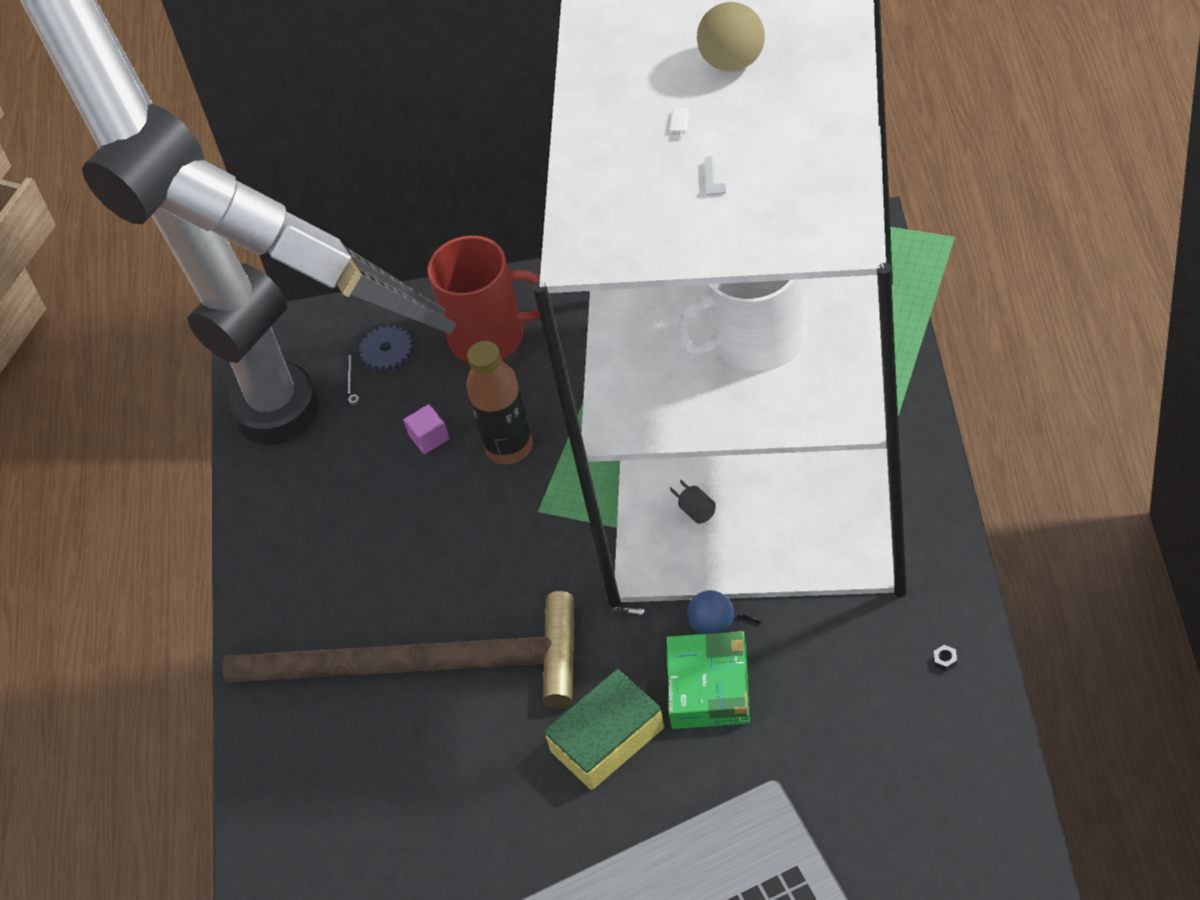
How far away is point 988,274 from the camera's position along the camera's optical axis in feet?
10.50

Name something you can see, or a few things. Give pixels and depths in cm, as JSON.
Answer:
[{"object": "box", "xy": [707, 680], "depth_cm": 203.1}, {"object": "hex key", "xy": [711, 178], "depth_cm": 179.7}]

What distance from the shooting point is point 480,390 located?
7.075ft

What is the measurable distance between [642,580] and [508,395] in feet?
0.72

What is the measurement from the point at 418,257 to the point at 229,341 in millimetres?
715

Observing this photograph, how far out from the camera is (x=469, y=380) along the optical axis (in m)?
2.17

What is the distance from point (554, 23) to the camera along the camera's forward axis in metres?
2.57

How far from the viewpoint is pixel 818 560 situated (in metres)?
2.12

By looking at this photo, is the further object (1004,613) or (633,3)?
(1004,613)

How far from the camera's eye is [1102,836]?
2672 millimetres

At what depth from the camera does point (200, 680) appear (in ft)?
9.75

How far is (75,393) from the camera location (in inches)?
129.76

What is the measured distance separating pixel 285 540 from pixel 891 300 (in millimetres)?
739

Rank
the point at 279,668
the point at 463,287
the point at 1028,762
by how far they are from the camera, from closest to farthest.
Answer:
the point at 1028,762 → the point at 279,668 → the point at 463,287

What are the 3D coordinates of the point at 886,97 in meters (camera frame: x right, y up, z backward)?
(0.433, 0.533, -3.430)

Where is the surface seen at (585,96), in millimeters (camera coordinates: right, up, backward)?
(-12, 293, -1881)

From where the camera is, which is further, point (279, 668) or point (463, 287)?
point (463, 287)

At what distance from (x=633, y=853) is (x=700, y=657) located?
19.4cm
